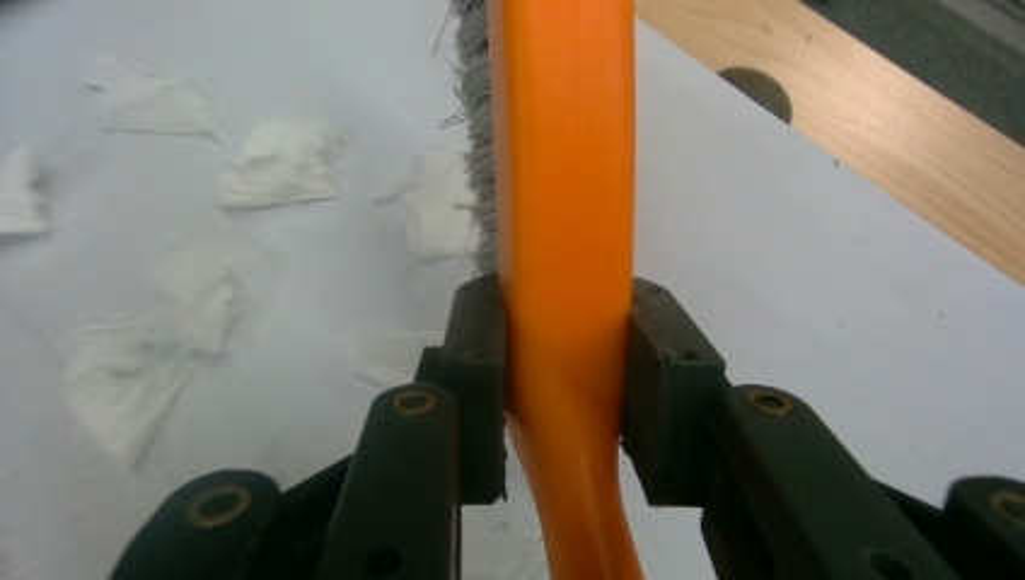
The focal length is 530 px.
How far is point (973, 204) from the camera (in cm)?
28.0
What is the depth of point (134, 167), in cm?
23.1
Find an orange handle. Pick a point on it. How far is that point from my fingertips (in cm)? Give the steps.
Where the fingertips would meet: pixel (553, 320), depth ≈ 11.2 cm
Orange handle: pixel (559, 42), depth ≈ 8.0 cm
Ahead = object depth − fingertip depth = 8.0 − 11.2 = -3.2 cm
Right of the fingertips ≈ -0.1 cm
Down from the fingertips ≈ -4.4 cm
Distance = √(ahead² + right² + down²) = √((-3.2)² + (-0.1)² + (-4.4)²) = 5.4 cm
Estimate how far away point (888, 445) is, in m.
0.216
